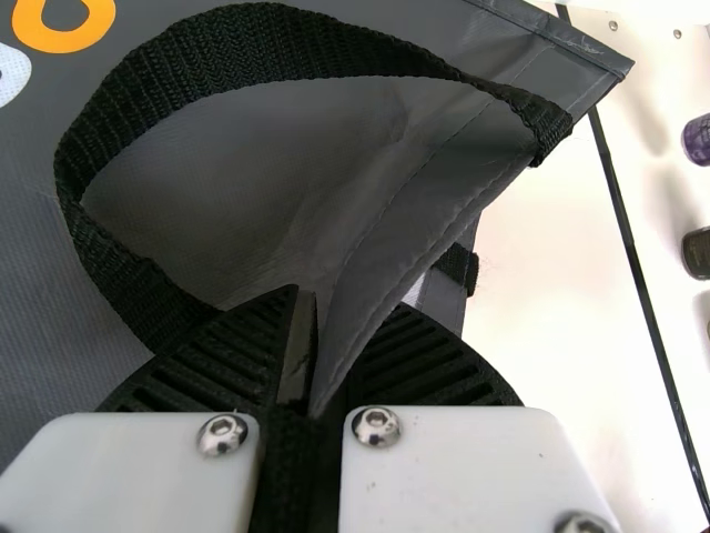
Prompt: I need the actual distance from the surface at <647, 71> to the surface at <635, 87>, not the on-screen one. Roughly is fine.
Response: 40 millimetres.

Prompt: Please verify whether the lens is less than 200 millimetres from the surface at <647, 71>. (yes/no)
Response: No.

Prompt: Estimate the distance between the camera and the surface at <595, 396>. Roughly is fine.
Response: 411 millimetres.

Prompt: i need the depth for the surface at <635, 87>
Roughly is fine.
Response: 535 millimetres.

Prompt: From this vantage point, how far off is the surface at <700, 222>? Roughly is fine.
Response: 528 millimetres.

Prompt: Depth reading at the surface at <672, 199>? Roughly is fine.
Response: 518 millimetres.

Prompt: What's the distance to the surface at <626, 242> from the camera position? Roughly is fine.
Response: 471 millimetres.

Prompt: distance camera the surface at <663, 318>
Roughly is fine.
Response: 468 millimetres.

